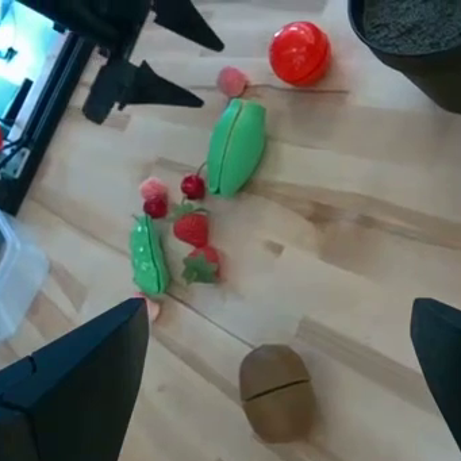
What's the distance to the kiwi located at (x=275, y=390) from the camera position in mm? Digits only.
287
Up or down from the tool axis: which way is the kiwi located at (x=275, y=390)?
down
